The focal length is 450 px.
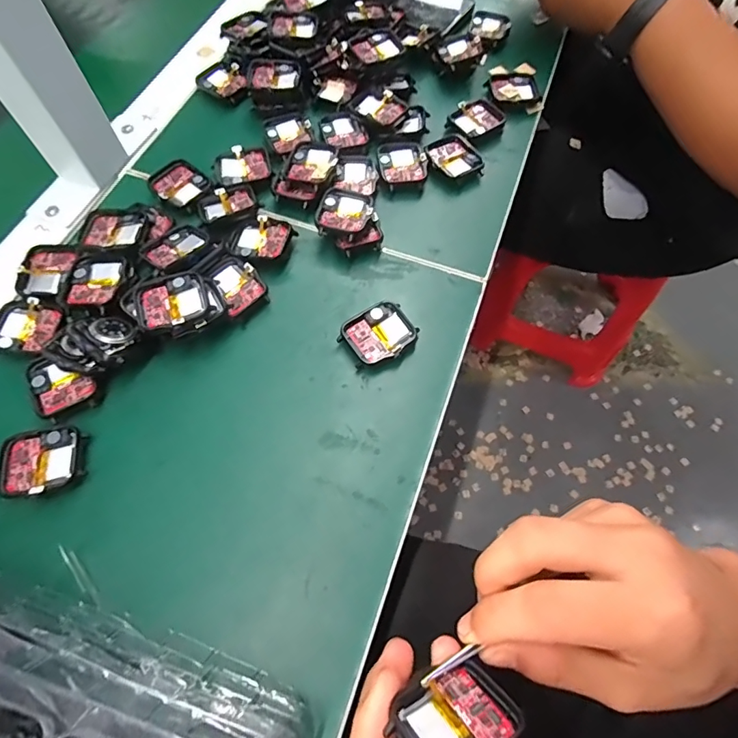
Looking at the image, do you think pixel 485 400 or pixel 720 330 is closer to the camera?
pixel 485 400

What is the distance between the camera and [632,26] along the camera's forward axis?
383 mm

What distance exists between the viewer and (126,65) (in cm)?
147.7

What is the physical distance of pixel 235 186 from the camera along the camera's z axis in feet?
1.144

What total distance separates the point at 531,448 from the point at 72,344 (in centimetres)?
95.3

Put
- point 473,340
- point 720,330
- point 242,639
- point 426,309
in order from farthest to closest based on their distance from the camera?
point 720,330
point 473,340
point 426,309
point 242,639

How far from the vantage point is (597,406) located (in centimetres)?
108.4

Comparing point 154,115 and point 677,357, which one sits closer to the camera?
point 154,115

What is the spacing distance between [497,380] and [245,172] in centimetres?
86.9

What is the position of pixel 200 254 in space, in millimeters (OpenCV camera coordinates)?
(-115, -78, 309)

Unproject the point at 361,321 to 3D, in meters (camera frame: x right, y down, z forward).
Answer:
(-0.005, -0.032, 0.302)

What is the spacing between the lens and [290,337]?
1.004ft

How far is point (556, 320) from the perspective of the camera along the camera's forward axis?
3.915 feet

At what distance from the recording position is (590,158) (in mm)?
602

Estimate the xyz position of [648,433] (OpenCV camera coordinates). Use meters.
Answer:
(0.652, 0.151, 1.054)

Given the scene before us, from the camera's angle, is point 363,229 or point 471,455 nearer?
point 363,229

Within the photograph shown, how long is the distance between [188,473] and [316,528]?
0.084m

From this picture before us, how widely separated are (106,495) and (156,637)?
83 mm

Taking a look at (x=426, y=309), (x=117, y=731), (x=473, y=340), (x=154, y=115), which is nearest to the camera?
(x=117, y=731)

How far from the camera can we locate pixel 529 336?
1015 mm

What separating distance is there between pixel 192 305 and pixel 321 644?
20.9 centimetres

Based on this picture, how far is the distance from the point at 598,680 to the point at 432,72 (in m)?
0.463

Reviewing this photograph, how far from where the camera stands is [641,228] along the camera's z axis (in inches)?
23.56
